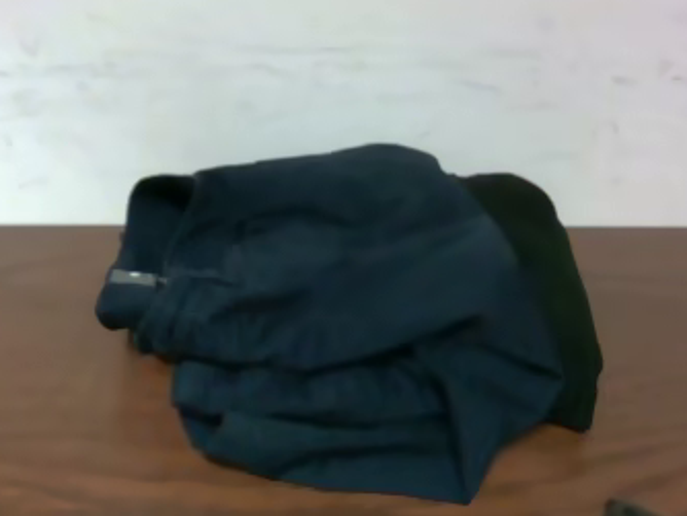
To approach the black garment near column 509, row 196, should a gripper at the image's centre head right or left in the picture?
right
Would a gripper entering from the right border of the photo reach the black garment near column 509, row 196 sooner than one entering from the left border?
yes
